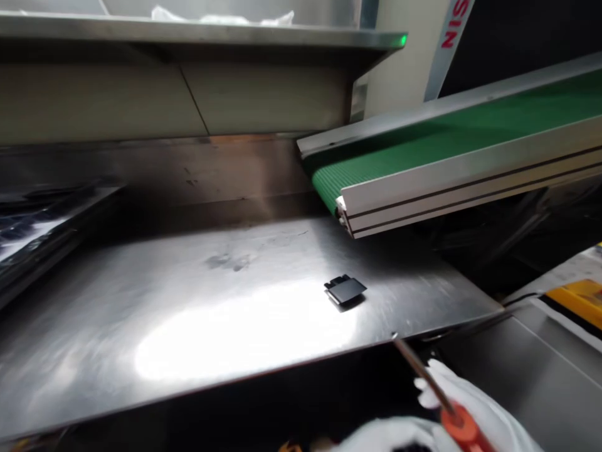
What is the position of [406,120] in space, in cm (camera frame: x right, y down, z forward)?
(25.9, -34.4, 47.2)

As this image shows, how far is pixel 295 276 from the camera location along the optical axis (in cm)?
35.5

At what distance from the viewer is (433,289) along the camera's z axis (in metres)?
0.306

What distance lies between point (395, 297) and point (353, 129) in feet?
1.721

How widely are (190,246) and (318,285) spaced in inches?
12.03

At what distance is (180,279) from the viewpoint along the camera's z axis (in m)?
0.376

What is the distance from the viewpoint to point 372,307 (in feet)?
0.946

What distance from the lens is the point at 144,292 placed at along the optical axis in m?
0.355

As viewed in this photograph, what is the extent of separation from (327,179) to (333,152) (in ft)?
0.537

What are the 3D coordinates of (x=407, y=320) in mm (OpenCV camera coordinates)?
(150, 177, 268)

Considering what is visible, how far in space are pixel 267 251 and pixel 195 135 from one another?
441 millimetres

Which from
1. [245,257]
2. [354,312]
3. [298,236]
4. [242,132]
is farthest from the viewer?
[242,132]

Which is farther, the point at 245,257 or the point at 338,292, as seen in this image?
the point at 245,257

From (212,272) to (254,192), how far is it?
354 mm

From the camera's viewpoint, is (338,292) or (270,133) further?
(270,133)

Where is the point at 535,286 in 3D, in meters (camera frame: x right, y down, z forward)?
(0.478, 0.164, 0.368)

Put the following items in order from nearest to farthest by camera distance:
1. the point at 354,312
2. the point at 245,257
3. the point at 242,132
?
the point at 354,312, the point at 245,257, the point at 242,132

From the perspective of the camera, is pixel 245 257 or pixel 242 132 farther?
pixel 242 132

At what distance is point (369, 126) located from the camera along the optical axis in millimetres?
495

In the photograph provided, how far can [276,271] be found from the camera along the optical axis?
36.8cm

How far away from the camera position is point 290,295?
320mm

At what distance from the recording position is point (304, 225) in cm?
50.5

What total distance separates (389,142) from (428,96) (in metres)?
0.332
